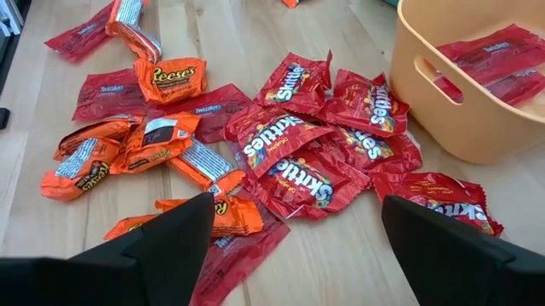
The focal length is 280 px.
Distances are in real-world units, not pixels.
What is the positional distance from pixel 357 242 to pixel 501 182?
126mm

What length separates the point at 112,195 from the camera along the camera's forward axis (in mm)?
236

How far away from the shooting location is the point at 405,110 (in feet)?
0.761

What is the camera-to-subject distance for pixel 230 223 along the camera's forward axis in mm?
198

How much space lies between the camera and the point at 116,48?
336mm

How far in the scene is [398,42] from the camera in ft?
0.709

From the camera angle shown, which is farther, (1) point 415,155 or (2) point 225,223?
(1) point 415,155

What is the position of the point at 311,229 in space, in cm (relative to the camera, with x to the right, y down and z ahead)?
(2.8, 5.7, 20.9)

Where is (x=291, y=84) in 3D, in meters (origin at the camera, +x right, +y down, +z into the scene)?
(0.017, -0.067, 0.263)

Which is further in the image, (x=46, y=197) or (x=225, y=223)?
(x=46, y=197)

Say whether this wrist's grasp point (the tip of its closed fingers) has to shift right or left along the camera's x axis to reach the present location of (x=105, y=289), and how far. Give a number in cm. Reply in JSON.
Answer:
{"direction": "left", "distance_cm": 4.0}

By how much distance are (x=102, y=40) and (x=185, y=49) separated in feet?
0.376

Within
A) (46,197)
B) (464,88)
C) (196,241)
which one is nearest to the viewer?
(196,241)

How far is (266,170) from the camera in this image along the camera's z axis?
0.216 metres

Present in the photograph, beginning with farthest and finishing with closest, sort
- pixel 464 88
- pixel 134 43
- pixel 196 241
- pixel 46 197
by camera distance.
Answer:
1. pixel 134 43
2. pixel 46 197
3. pixel 464 88
4. pixel 196 241

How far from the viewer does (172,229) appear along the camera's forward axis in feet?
0.238

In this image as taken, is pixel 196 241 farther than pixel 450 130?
No

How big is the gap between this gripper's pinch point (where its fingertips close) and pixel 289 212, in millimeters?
101

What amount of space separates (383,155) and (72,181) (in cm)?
25.7

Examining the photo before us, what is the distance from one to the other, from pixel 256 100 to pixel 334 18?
16.0cm

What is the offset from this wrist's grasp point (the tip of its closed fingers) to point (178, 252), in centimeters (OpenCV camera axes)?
(-3.6, 0.8, -3.5)

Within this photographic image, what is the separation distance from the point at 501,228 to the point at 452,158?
0.066 m

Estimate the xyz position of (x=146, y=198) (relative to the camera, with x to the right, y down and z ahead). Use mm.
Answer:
(-107, 37, 233)

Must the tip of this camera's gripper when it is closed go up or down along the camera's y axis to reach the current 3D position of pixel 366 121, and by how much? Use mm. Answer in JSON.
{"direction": "up", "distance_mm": 47}

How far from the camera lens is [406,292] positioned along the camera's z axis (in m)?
0.183

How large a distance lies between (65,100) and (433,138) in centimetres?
37.3

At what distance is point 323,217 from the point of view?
0.213 metres
